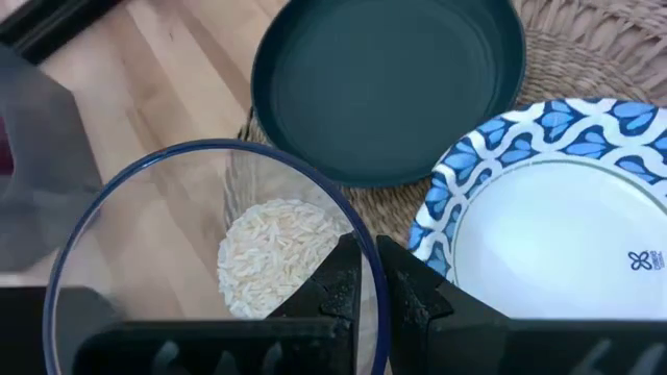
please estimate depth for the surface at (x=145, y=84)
Estimated at 34.5 cm.
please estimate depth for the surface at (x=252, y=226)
Estimated at 10.3 cm.
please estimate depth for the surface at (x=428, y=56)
Estimated at 26.0 cm.
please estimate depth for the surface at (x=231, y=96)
Estimated at 31.3 cm.
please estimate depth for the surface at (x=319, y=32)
Estimated at 28.9 cm.
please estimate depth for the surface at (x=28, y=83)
Estimated at 30.9 cm.
